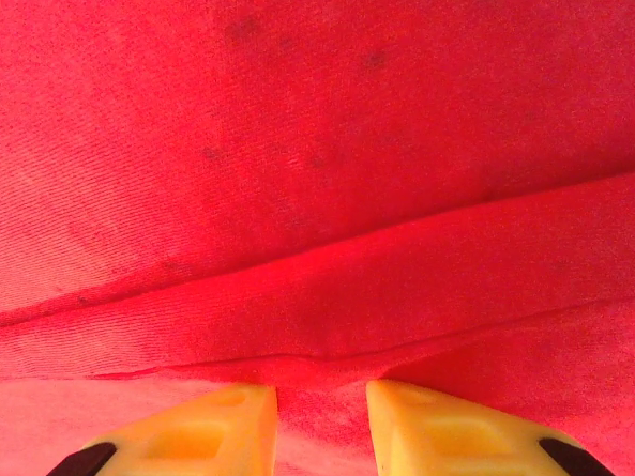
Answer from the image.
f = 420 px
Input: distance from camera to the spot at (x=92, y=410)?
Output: approx. 111 mm
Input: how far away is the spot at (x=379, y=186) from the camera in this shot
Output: approx. 62 mm
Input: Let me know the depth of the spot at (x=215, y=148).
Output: approx. 63 mm
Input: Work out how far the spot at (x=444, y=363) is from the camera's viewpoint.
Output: approx. 78 mm
